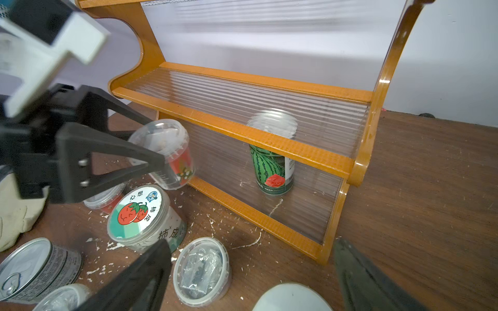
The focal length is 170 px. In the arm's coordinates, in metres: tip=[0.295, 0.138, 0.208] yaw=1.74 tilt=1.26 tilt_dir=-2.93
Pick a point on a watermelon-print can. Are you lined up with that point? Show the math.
Watermelon-print can: pixel (274, 166)
Going straight down, the gripper lands at: (265, 288)
Gap right in the picture ≈ 0.019 m
Gap up in the picture ≈ 0.138 m
Picture right, in the arm's axes = (cos(yaw), sin(yaw)) = (cos(1.74), sin(1.74)) = (-0.168, 0.986)
Picture up, in the arm's axes = (-sin(yaw), cos(yaw)) = (-0.986, -0.168)
Move = gap right × picture right + gap up × picture up = 0.019 × (-0.168, 0.986) + 0.138 × (-0.986, -0.168) = (-0.139, -0.004) m
Goal = tip + move = (0.295, 0.138) + (-0.139, -0.004) = (0.156, 0.134) m
Length of the move = √((-0.139)² + (-0.004)²) = 0.139 m
Lined up (within 0.02 m)? 0.139 ≥ 0.02, so no
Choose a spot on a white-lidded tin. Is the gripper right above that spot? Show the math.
White-lidded tin: pixel (42, 267)
Going straight down, the gripper lands at: (265, 288)
Gap right in the picture ≈ -0.315 m
Gap up in the picture ≈ 0.032 m
Picture right, in the arm's axes = (cos(yaw), sin(yaw)) = (cos(1.74), sin(1.74)) = (-0.168, 0.986)
Picture up, in the arm's axes = (-sin(yaw), cos(yaw)) = (-0.986, -0.168)
Move = gap right × picture right + gap up × picture up = -0.315 × (-0.168, 0.986) + 0.032 × (-0.986, -0.168) = (0.021, -0.316) m
Goal = tip + move = (0.295, 0.138) + (0.021, -0.316) = (0.316, -0.178) m
Length of the move = √(0.021² + (-0.316)²) = 0.317 m
Lined up (within 0.02 m)? 0.317 ≥ 0.02, so no
